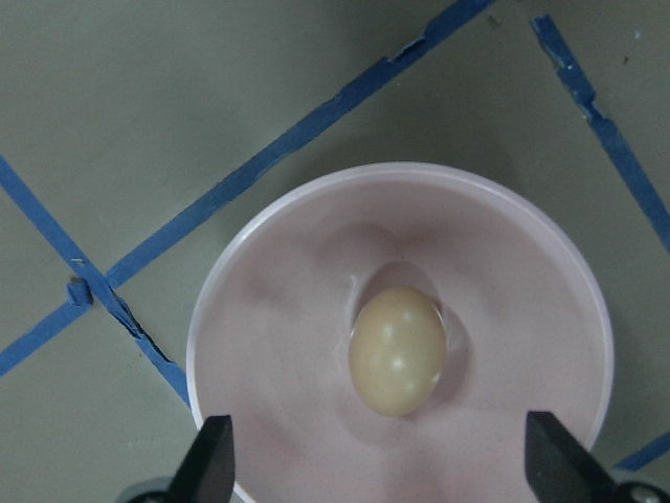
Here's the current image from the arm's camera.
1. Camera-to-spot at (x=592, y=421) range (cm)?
17.2 centimeters
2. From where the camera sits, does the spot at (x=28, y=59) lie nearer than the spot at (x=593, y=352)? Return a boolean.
false
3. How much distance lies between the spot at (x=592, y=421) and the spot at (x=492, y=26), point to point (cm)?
16.7 centimeters
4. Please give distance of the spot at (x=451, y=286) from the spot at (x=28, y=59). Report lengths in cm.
21.9 centimeters
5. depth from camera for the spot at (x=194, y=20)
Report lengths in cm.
21.6 centimeters
